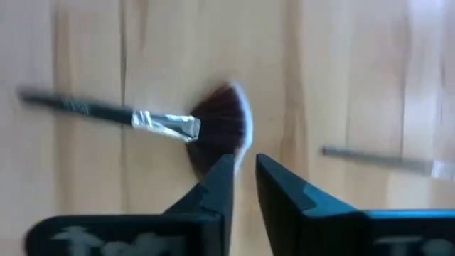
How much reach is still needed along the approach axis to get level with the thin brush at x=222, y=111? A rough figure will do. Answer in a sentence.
Counting only the direction the gripper points, the thin brush at x=222, y=111 is ahead of the jaw tips by 72 mm.
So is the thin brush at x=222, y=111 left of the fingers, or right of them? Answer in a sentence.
To center on the thin brush at x=222, y=111, the arm must translate left.
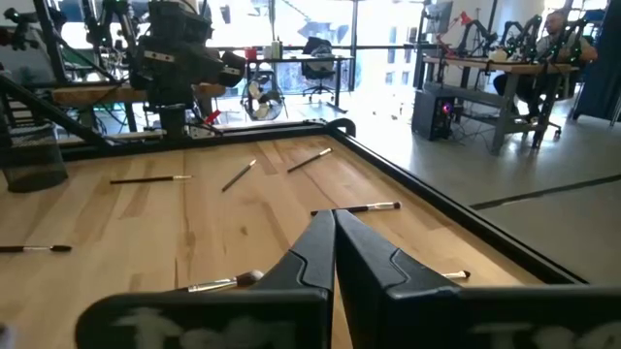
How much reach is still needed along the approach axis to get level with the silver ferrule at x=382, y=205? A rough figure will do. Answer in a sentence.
Counting only the direction the gripper points, the silver ferrule at x=382, y=205 is ahead of the jaw tips by 330 mm.
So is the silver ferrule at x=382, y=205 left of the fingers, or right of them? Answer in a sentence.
To center on the silver ferrule at x=382, y=205, the arm must translate right.
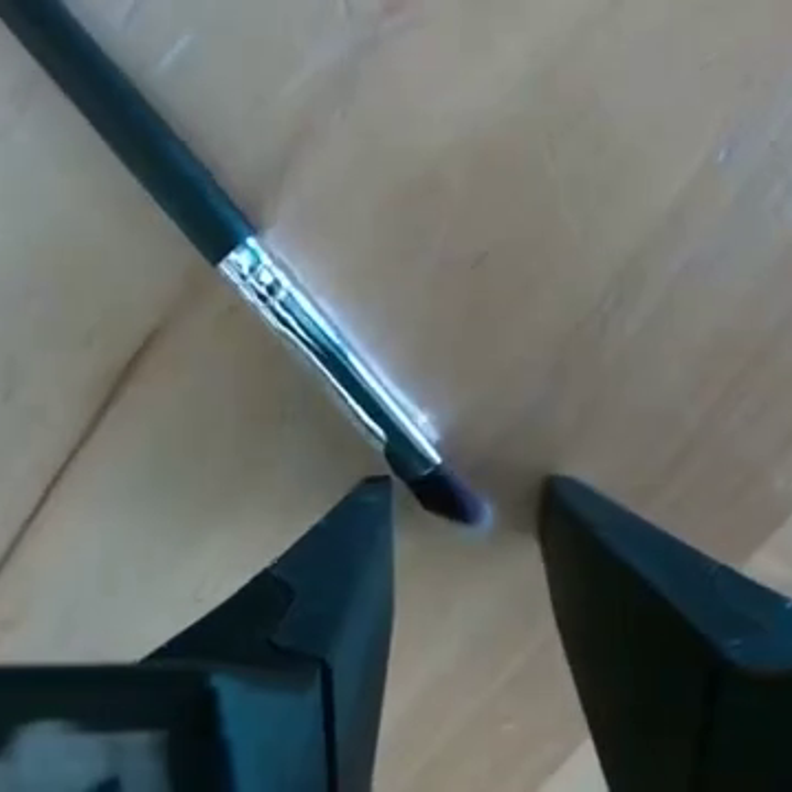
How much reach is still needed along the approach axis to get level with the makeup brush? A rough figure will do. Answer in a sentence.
Counting only the direction the gripper points, the makeup brush is ahead of the jaw tips by 10 mm.
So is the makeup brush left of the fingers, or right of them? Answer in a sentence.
To center on the makeup brush, the arm must translate left.
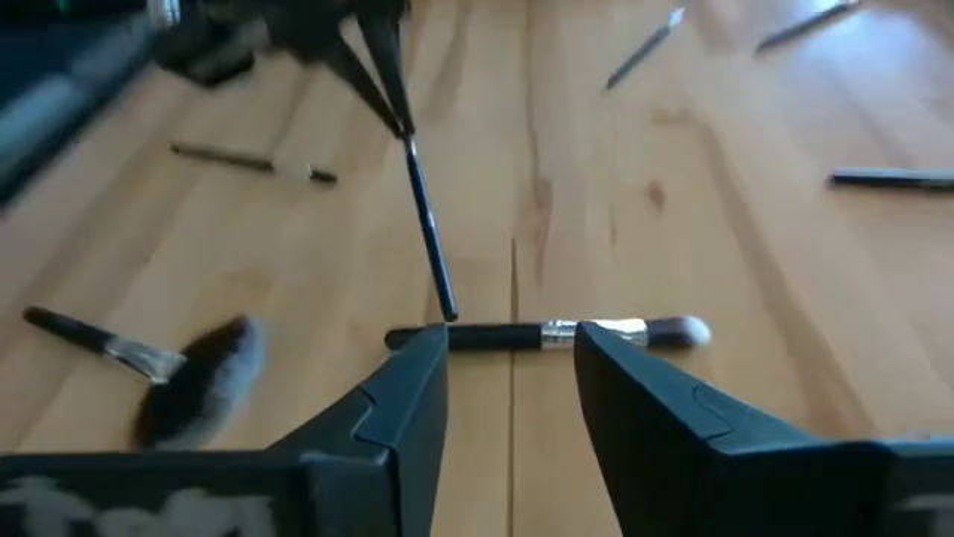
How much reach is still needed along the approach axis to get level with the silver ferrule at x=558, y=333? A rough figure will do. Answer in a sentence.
Counting only the direction the gripper points, the silver ferrule at x=558, y=333 is ahead of the jaw tips by 105 mm.
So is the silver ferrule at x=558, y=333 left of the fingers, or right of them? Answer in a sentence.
To center on the silver ferrule at x=558, y=333, the arm must translate right.
